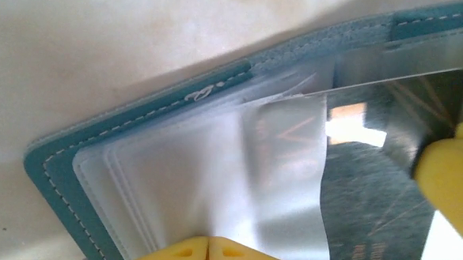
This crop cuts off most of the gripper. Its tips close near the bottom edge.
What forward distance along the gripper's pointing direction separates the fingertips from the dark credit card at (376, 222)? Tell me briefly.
Something like 2.3 cm.
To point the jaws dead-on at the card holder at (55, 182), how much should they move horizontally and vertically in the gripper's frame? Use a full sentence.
Move 3.5 cm to the left and 3.1 cm up to align with the card holder at (55, 182).
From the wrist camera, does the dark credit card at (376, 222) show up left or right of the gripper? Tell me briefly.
Right.
